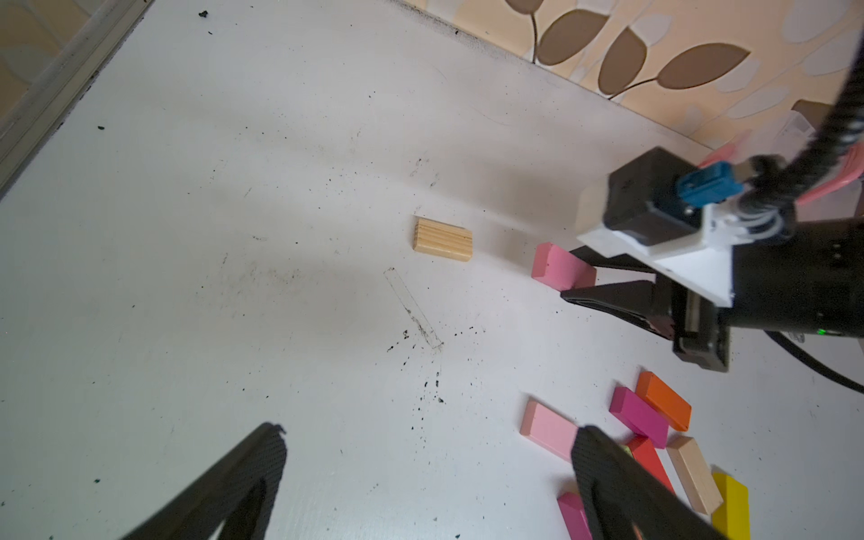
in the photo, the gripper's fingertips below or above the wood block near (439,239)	below
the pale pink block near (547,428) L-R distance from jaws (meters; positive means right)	0.11
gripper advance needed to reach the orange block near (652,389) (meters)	0.17
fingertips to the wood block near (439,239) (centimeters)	22
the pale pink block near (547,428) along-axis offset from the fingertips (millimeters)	121
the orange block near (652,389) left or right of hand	right
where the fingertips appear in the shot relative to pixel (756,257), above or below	below
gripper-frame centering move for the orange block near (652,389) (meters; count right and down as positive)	(0.24, 0.17)
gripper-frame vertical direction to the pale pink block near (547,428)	down
